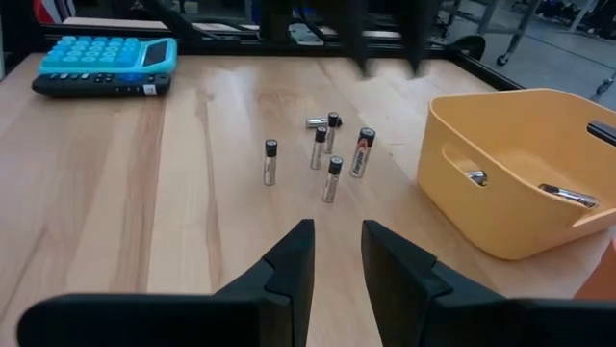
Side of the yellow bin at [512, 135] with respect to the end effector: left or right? right
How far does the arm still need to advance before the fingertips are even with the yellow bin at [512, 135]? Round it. around 10 in
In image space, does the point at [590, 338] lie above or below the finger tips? below
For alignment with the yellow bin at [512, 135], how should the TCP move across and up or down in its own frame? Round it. right 9 in, then down 1 in
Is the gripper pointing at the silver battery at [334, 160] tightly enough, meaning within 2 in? yes
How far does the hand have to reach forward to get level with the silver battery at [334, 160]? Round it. around 5 in
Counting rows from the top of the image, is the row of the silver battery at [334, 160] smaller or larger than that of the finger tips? smaller
